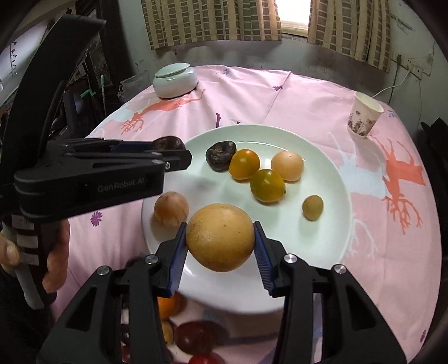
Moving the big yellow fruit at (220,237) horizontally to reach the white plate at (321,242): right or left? right
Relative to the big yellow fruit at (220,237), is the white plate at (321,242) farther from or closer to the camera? farther
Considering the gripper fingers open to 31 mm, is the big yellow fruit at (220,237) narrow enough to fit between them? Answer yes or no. no
